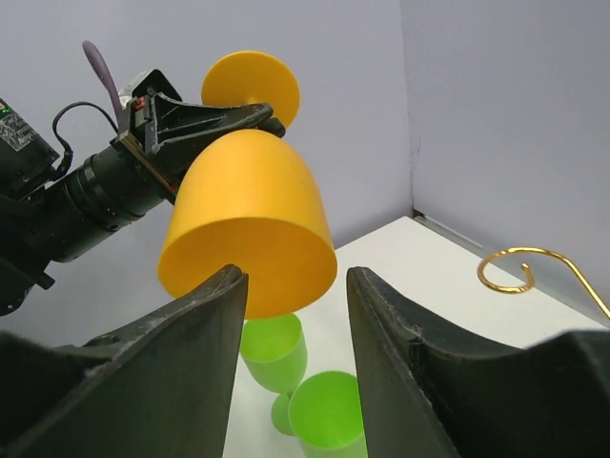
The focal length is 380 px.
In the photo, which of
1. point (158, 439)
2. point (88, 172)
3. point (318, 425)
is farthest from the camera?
point (318, 425)

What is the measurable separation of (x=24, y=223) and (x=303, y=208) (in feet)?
0.750

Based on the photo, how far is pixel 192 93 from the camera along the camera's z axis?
607 mm

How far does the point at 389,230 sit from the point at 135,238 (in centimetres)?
54.8

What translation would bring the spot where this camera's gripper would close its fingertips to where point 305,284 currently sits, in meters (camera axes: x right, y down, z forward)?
(0.004, 0.010, 0.033)

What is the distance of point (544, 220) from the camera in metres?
0.630

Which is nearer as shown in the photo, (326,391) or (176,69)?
(326,391)

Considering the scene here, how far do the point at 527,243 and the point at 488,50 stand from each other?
1.138 feet

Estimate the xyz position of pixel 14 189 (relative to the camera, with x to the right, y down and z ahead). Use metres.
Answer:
(-0.199, -0.025, 0.255)

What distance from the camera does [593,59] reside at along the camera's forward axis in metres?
0.468

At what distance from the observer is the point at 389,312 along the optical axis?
0.306 feet

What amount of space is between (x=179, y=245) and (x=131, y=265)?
0.604m

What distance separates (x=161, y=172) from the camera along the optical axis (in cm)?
24.6

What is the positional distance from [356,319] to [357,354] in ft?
0.038

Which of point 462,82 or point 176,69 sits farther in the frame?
point 462,82

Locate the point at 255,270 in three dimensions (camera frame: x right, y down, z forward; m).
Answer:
(-0.021, 0.020, 0.171)

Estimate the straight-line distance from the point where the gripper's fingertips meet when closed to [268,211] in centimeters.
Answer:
2.8

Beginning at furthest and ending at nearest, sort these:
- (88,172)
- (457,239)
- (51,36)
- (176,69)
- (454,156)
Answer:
(457,239)
(454,156)
(176,69)
(51,36)
(88,172)

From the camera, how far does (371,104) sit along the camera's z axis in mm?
772

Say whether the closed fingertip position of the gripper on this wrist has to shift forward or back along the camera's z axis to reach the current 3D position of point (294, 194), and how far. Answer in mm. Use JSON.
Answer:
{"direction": "forward", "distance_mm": 24}

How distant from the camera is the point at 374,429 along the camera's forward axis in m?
0.099

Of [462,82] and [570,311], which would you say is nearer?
[570,311]

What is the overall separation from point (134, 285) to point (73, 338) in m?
0.145

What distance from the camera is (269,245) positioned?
0.530 ft

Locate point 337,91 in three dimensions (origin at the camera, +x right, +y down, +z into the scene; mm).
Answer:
(69, -261, 724)

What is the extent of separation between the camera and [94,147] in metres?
0.574

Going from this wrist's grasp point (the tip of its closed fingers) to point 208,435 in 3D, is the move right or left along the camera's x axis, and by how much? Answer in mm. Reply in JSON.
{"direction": "left", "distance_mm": 21}
